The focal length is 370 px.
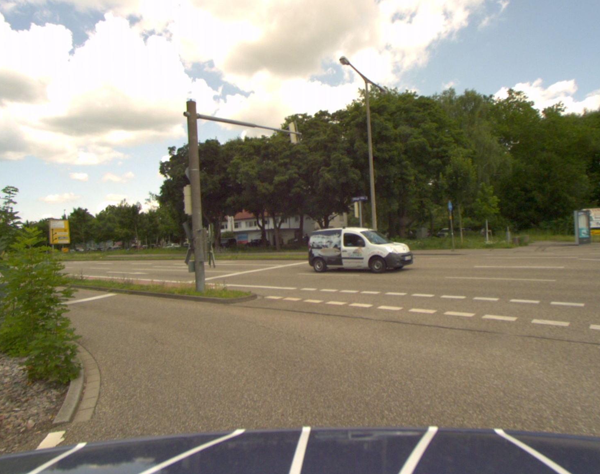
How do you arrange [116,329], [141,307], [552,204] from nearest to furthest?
[116,329], [141,307], [552,204]

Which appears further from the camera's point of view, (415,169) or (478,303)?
(415,169)

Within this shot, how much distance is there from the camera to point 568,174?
127ft

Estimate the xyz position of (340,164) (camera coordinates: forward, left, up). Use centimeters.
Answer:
(2985, -323, 577)

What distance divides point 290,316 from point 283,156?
1147 inches

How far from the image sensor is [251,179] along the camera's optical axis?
35.9 meters

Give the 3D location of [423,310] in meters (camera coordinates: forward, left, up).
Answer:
(7.71, -2.58, -1.53)

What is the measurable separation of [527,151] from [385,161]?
1293 inches

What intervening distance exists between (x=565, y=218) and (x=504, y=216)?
20.0 ft

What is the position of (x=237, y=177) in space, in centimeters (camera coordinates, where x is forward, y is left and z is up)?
(4204, 698, 659)

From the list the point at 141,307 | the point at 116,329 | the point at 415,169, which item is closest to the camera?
the point at 116,329

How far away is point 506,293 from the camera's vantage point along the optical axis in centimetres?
872

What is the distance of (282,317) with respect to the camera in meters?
7.97

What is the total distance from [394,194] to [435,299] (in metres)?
24.6

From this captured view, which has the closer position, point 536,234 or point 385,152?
point 385,152

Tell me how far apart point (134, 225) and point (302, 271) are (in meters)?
49.9

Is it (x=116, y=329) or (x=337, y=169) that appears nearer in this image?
(x=116, y=329)

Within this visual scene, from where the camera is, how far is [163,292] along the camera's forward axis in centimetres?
1191

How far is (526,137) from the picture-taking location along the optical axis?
52322 mm

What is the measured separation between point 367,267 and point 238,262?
1313cm

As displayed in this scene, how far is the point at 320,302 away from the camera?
9.44m

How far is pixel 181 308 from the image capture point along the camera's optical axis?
9972 millimetres

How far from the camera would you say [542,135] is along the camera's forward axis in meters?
50.2
